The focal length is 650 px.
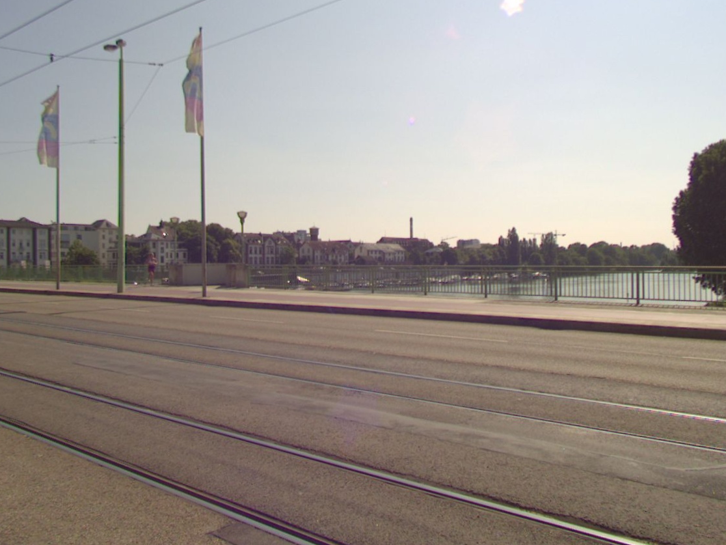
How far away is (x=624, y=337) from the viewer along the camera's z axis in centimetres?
1291

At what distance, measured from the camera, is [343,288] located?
84.9 ft

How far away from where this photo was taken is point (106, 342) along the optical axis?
11.1m

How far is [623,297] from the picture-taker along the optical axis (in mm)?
18985

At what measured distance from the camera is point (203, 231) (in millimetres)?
24100

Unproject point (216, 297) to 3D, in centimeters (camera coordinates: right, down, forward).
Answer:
(-576, 95, 2555)

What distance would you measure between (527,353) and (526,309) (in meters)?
7.77

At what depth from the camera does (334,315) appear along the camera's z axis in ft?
62.6

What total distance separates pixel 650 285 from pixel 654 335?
560 cm

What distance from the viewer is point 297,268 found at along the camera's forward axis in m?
27.5

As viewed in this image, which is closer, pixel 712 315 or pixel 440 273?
pixel 712 315

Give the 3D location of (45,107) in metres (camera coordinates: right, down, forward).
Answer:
(-15.58, -7.84, 31.15)

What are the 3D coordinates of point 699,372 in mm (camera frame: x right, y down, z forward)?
(4334, 1246, 8545)

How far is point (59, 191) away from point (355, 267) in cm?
1656

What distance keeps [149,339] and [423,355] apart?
16.6ft

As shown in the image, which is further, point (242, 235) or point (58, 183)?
point (58, 183)

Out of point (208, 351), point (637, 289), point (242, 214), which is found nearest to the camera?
point (208, 351)

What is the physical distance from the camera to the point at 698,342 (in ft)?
40.6

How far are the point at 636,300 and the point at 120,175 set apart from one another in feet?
69.2

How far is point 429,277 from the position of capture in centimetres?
2331

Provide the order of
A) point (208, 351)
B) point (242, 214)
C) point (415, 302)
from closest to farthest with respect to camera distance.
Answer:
point (208, 351), point (415, 302), point (242, 214)

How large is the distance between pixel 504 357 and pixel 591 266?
10711mm

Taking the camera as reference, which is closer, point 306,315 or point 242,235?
point 306,315
